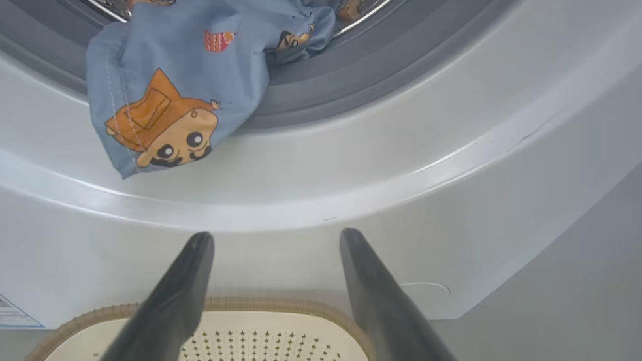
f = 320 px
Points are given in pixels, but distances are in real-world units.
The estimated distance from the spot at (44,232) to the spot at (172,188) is 3.9 in.
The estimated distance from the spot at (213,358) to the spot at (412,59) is 13.7 in.
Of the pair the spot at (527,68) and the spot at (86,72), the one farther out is the spot at (527,68).
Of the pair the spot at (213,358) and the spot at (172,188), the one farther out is the spot at (213,358).
